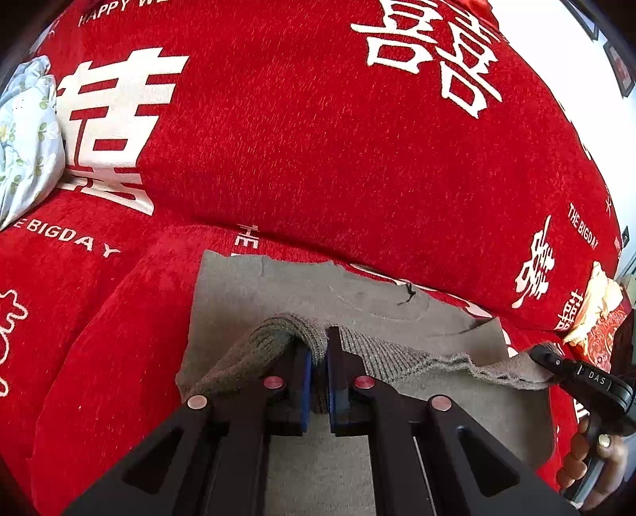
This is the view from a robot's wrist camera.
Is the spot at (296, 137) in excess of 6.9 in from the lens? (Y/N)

Y.

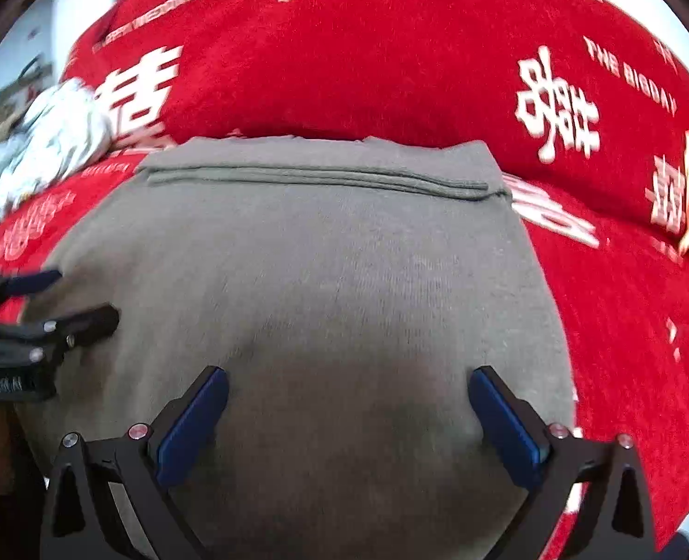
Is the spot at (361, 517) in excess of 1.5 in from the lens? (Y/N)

Y.

